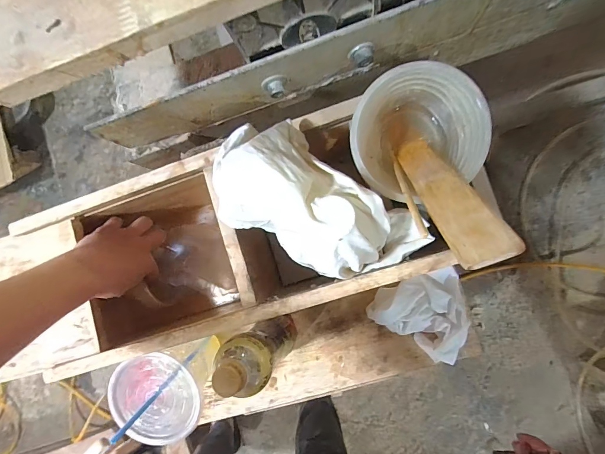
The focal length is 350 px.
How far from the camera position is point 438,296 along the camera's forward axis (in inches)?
18.91

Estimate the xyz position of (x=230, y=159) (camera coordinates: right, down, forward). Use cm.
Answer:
(-6.1, -5.7, 29.7)

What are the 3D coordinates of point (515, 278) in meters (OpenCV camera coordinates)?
(0.611, 0.147, 1.013)

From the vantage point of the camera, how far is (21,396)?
125.4 cm

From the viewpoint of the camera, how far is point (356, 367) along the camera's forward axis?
1.740 ft

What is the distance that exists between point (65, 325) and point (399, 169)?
1.332ft

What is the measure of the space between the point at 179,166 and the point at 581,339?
115.0cm

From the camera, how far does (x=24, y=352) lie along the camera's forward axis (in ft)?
1.31

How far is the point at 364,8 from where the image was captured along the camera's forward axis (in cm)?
27.3

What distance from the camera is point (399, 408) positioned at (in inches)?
41.76

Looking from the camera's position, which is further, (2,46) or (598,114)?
(598,114)

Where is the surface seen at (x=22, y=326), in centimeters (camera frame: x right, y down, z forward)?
(-22.9, 8.1, 28.9)

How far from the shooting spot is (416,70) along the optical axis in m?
0.29

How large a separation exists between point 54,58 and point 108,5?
50 millimetres

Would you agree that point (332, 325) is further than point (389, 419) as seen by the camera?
No

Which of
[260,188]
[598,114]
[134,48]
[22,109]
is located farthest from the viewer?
[22,109]

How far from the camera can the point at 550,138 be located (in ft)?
3.14

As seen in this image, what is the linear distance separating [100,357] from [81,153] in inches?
43.50

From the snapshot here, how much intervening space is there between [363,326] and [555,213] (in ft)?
2.57

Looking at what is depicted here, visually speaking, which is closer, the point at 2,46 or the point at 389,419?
the point at 2,46

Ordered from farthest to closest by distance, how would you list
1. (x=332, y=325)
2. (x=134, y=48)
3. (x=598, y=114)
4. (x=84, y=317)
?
(x=598, y=114), (x=332, y=325), (x=84, y=317), (x=134, y=48)

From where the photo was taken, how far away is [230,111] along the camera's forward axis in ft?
1.18

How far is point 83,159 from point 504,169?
1.38 m
